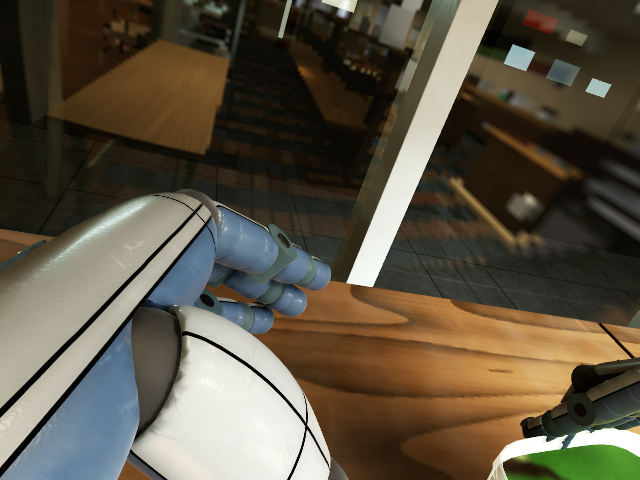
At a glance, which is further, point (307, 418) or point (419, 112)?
point (419, 112)

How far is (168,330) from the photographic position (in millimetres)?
82

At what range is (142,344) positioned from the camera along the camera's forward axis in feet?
0.253

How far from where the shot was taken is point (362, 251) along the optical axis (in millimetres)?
867

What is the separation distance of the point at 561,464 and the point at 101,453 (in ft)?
0.886

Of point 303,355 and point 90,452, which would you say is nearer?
point 90,452

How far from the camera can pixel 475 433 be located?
1.151 ft

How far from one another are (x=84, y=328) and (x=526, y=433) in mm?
263

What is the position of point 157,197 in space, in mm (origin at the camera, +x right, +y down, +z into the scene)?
(-39, -10, 115)

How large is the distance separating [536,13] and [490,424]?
12.710 metres

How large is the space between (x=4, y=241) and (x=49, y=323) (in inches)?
14.61

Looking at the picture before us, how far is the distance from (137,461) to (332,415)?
0.858 ft

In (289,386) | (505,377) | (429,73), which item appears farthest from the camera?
(429,73)

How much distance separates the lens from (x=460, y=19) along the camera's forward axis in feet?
2.247

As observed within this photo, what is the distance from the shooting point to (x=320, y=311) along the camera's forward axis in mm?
421

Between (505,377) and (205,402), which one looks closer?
(205,402)

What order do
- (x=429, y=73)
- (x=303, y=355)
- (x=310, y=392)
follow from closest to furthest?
(x=310, y=392)
(x=303, y=355)
(x=429, y=73)

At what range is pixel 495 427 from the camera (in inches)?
14.28

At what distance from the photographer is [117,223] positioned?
0.096 meters

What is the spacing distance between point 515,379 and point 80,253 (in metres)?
0.419

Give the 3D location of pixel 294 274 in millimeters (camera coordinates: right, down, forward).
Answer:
(-9, 13, 178)

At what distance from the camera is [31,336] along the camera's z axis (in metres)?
0.063

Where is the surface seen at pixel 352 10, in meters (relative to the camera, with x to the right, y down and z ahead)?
(0.689, -4.862, 10.206)
